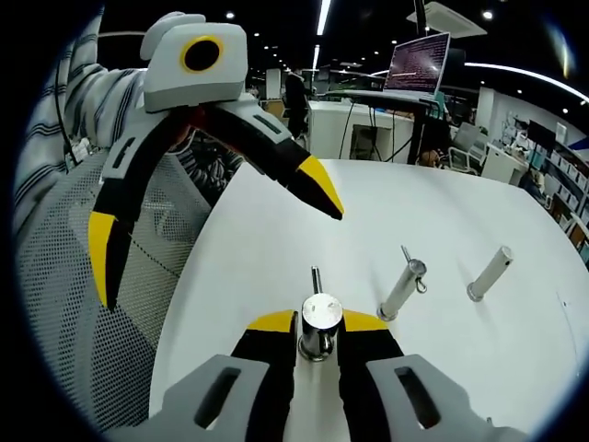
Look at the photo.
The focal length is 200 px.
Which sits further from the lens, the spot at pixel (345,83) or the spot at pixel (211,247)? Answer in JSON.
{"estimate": "spot at pixel (345,83)"}
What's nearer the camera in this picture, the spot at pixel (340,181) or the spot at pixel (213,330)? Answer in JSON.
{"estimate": "spot at pixel (213,330)"}
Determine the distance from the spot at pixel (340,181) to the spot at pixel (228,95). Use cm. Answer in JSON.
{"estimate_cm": 24.7}
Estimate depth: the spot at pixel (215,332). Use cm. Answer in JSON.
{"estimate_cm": 12.7}
